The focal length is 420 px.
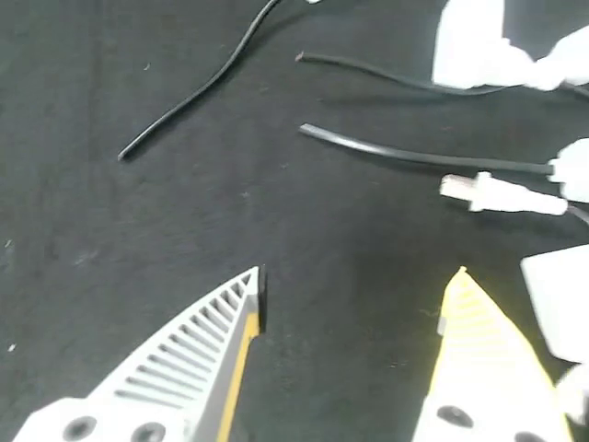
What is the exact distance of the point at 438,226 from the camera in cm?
21.1

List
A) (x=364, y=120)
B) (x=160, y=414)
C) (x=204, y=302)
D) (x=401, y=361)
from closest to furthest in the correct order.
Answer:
(x=160, y=414)
(x=204, y=302)
(x=401, y=361)
(x=364, y=120)

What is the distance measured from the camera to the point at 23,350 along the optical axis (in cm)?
20.2

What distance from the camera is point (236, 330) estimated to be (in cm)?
9.8

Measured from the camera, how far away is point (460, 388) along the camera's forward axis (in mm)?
82

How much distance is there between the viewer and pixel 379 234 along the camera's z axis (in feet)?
0.692

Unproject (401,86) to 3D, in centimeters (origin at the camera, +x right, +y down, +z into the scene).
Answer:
(6.3, -7.0, 22.7)

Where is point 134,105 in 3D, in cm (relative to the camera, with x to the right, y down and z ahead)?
(-8.1, -6.0, 22.7)

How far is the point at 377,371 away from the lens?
0.649 ft

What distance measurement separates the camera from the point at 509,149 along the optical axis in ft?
0.719

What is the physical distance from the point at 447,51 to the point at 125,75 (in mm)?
170

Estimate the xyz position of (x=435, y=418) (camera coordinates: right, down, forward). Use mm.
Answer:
(25, 34, 70)

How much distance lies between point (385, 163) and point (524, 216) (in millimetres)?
74

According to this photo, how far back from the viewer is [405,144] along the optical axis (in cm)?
22.1

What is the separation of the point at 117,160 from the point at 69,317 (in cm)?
8.2

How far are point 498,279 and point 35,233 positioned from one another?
23.2cm

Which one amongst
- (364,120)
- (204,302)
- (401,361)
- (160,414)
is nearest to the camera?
(160,414)

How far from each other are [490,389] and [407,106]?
0.173m

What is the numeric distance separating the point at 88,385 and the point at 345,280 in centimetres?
13.2

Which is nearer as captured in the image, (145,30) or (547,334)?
(547,334)

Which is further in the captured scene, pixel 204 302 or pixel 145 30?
pixel 145 30

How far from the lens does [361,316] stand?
0.665 feet

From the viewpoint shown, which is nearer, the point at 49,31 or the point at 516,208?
the point at 516,208
